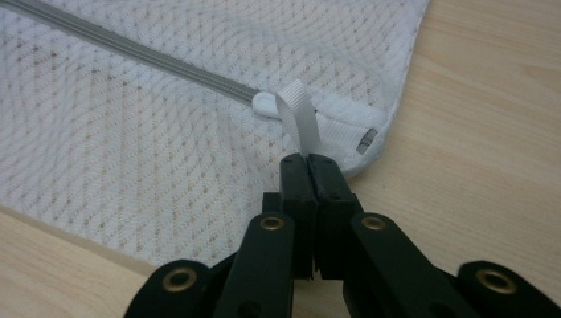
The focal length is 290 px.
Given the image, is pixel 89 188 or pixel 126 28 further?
pixel 126 28

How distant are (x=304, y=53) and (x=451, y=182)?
9.2 cm

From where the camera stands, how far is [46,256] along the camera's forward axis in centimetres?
10.6

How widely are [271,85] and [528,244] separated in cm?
12.0

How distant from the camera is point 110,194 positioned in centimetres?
10.2

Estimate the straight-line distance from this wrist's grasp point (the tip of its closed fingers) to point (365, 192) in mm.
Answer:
28

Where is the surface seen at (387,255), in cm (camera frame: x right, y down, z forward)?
(2.2, 2.0, 6.0)

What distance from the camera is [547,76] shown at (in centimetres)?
14.4

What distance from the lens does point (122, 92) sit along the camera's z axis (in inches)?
4.96

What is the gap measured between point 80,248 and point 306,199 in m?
0.091

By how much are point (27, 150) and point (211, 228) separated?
0.079m

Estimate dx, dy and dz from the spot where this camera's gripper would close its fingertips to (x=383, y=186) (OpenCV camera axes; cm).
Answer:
(3.4, 0.5, 0.7)

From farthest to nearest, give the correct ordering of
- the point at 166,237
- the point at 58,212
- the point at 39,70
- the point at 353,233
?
the point at 39,70, the point at 58,212, the point at 166,237, the point at 353,233

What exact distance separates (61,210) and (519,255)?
17.9cm

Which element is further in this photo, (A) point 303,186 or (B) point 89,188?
(B) point 89,188

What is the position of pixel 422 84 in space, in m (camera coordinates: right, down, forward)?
(0.071, -0.037, 0.142)

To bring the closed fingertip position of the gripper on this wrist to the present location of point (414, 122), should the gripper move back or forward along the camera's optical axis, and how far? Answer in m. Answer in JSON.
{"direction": "forward", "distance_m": 0.020}

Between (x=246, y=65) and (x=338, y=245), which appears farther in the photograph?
(x=246, y=65)

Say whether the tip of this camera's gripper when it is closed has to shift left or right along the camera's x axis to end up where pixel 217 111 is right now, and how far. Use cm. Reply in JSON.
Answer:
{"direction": "left", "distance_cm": 3.5}

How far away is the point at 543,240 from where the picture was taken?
0.110 meters

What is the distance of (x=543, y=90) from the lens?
140mm

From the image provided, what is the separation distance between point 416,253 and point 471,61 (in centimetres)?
13.3

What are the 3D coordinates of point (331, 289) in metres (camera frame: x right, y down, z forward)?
(0.018, 0.046, 0.101)

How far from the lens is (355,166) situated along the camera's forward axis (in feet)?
0.353

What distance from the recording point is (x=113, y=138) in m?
0.111

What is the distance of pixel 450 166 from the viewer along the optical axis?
0.123 meters

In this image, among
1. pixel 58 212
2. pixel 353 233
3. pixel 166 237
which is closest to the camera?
pixel 353 233
